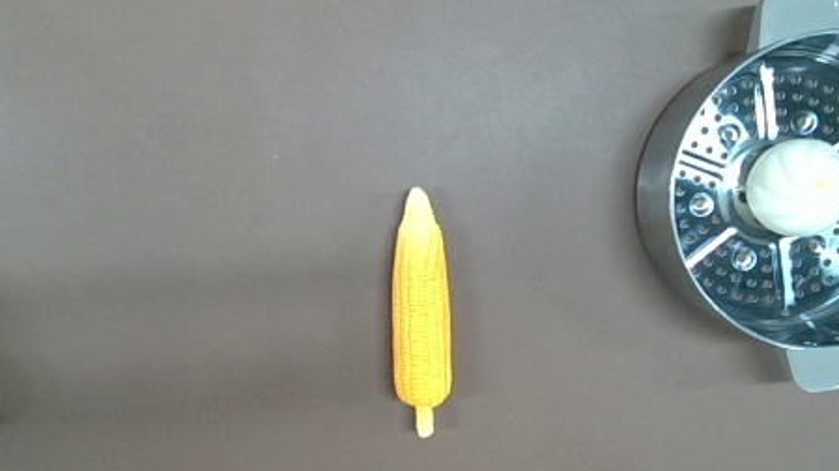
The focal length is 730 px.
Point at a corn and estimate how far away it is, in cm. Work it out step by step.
Pixel: (419, 260)
Endpoints: (422, 189), (422, 436)
Apparent size = 436 − 189 = 247 px
True size ≈ 21.4 cm
Distance from the camera = focal length × true size / apparent size = 730 × 21.4 / 247 = 63.2 cm
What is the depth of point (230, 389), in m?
0.65
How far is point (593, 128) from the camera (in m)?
0.60
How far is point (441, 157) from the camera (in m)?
0.61
